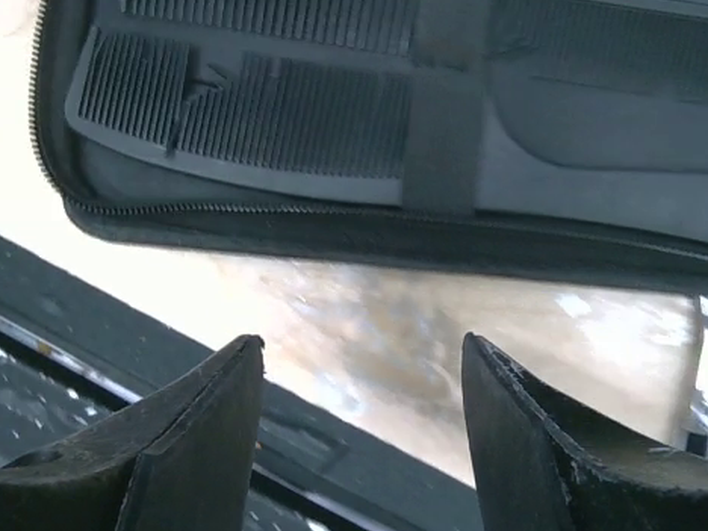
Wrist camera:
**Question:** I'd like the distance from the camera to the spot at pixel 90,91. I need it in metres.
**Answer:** ~0.173 m.

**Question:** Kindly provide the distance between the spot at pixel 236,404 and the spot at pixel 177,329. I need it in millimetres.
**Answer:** ~96 mm.

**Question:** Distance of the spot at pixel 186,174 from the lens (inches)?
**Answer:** ~6.8 in.

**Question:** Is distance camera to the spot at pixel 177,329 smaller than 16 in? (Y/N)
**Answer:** Y.

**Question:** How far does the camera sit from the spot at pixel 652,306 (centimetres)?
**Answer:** ~17.1 cm.

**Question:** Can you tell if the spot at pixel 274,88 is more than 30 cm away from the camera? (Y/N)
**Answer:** N.

